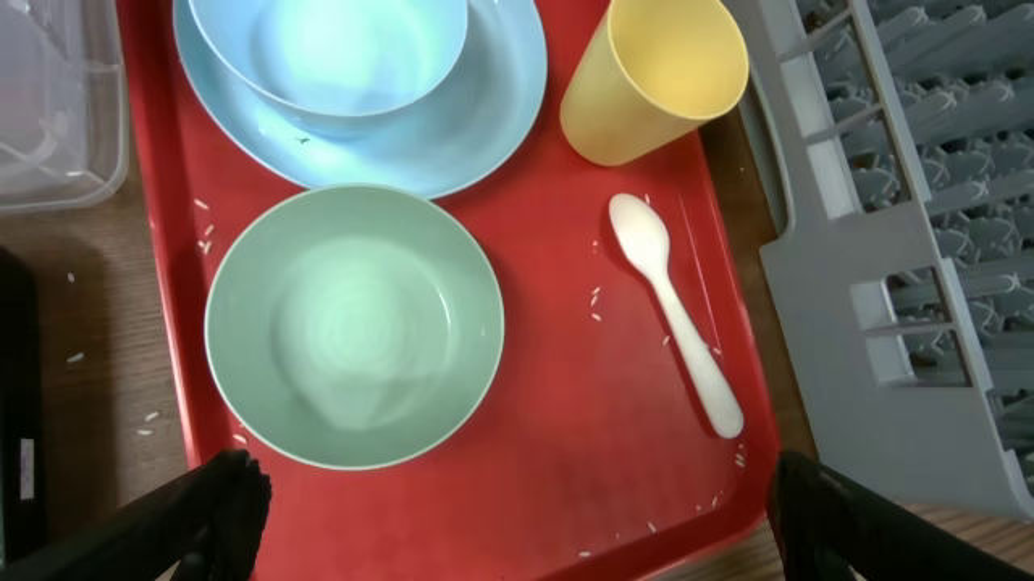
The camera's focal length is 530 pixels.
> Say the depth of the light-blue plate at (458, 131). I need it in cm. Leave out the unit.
28.9
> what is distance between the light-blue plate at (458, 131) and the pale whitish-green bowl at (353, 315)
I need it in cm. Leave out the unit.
11.6
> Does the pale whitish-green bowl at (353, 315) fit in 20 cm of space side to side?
yep
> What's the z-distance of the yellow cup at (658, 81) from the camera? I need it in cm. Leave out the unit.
29.0
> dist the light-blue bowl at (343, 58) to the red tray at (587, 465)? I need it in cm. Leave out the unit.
25.4
